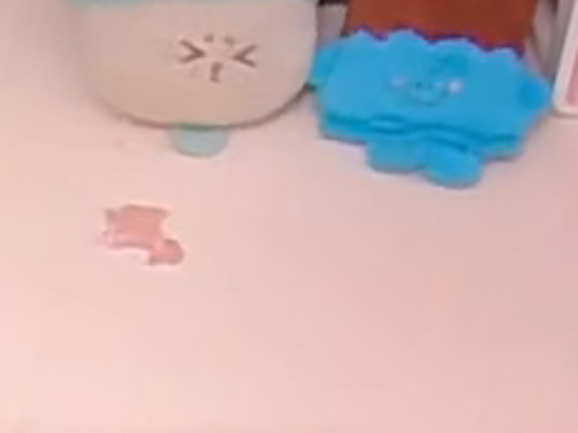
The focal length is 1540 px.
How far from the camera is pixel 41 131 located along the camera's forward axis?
44.02 inches

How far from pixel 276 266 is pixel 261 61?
0.16 meters

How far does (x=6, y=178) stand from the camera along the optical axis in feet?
3.63

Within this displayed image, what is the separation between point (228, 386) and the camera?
1.09m

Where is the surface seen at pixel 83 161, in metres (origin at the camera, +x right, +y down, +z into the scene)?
(-0.151, -0.040, 1.140)

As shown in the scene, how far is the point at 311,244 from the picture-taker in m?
1.22

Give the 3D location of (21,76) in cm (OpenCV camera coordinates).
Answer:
(-19.0, -10.0, 110.3)

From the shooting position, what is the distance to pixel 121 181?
115.4 centimetres

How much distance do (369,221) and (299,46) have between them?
14.7 centimetres

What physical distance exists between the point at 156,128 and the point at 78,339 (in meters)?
0.19

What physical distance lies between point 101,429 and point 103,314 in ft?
0.33

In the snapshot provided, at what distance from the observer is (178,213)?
1.16m

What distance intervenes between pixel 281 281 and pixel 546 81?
259 mm

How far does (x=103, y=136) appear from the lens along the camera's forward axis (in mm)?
1145

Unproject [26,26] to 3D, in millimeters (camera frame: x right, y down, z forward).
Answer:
(-188, -136, 1110)

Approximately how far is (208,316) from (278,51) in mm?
210

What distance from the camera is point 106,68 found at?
112.8 centimetres

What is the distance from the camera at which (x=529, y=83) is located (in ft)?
3.83
